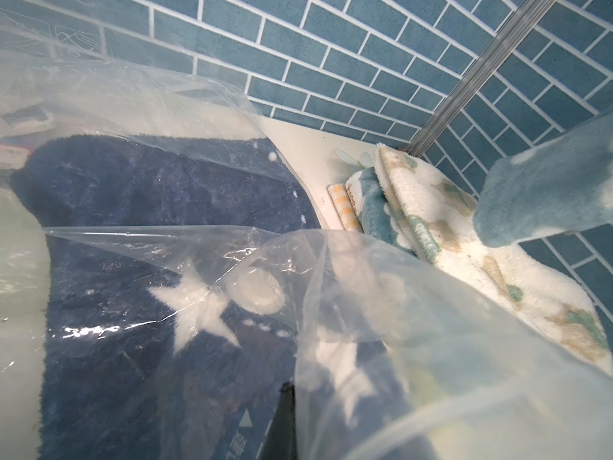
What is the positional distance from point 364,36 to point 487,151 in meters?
0.357

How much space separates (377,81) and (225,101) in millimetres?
310

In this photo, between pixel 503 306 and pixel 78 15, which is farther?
pixel 78 15

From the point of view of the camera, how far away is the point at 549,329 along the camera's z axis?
31.2 cm

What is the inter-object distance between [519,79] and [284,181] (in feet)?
1.866

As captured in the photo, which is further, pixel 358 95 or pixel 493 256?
pixel 358 95

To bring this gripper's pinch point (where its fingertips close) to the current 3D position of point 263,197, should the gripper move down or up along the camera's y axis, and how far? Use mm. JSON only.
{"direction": "up", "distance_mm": 84}

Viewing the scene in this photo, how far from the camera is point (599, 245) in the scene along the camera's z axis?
1.451 ft

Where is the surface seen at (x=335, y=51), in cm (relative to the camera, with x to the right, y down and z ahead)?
(5.0, -29.3, 47.1)

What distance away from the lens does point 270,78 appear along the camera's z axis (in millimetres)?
466

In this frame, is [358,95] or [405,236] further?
[358,95]

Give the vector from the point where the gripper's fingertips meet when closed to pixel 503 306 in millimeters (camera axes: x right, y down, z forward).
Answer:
(215, 23, 188)

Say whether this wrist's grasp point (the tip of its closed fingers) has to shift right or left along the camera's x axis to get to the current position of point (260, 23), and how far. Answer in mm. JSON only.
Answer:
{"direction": "left", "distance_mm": 68}

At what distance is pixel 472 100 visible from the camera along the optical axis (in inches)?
24.16

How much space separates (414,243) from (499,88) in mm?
483

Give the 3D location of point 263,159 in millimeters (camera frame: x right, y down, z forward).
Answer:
(-47, -70, 280)

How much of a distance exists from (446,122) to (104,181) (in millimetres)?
714

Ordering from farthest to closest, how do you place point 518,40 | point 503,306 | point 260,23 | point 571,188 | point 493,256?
point 518,40
point 260,23
point 493,256
point 503,306
point 571,188

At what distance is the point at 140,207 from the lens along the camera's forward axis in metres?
0.187

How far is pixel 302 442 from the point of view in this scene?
0.067 m

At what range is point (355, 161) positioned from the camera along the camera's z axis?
535mm

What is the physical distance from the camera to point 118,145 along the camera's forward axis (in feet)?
0.684

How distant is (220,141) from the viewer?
0.893 feet

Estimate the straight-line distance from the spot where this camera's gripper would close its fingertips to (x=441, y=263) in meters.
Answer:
0.237

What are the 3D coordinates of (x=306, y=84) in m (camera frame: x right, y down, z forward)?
(-0.002, -0.255, 0.498)

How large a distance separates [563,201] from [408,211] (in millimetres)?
131

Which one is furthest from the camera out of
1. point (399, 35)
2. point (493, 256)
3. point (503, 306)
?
point (399, 35)
